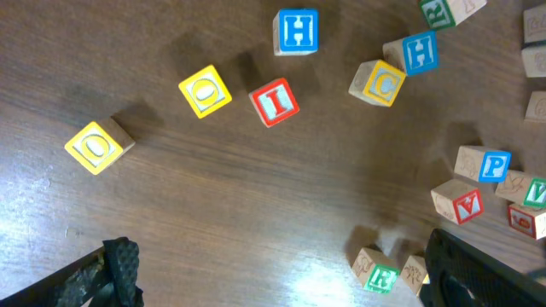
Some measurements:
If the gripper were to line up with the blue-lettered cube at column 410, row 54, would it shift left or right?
right
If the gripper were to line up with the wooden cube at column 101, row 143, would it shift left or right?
left
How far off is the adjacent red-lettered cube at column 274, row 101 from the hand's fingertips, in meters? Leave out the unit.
0.146
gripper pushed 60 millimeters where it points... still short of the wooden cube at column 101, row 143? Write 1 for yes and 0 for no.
1
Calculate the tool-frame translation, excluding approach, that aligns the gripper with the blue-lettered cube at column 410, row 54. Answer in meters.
right 0.115; up 0.046
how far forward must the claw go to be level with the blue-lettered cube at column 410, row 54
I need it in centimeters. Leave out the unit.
17.2
